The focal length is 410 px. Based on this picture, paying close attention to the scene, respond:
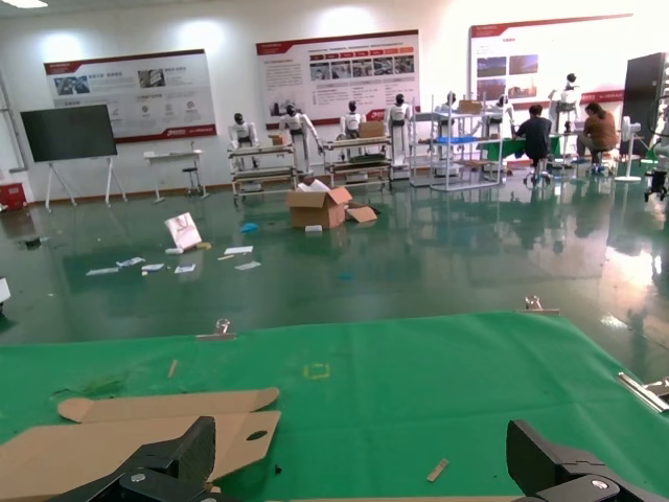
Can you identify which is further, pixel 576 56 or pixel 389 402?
pixel 576 56

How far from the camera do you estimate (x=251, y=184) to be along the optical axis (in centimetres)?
662.1

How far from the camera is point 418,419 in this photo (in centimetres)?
50.8

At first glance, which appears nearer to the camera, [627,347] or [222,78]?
[627,347]

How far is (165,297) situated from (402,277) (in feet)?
5.85

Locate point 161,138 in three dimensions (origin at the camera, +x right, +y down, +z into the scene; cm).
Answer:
(-277.4, -182.1, 644.9)

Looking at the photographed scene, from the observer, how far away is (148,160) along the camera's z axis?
655.3 cm

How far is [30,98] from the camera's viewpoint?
6.13 m

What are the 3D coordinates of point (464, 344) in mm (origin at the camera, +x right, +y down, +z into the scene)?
(208, 148, 667)

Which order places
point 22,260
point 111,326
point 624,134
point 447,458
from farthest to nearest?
point 624,134, point 22,260, point 111,326, point 447,458

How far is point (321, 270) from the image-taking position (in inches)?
133.36

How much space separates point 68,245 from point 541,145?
20.886 ft

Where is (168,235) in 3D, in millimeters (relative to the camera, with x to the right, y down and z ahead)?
(-1942, -205, 4725)

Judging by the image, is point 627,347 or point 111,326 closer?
point 627,347

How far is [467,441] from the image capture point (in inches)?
18.40

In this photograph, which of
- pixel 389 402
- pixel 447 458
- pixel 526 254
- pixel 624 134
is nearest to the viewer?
pixel 447 458

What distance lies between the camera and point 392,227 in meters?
4.51

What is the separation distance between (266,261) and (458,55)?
4.72 m

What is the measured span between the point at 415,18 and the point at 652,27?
3581 millimetres

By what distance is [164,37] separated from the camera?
6.03 meters

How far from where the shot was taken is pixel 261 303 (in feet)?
9.23

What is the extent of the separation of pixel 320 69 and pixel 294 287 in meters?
4.46

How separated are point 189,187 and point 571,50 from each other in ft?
20.69
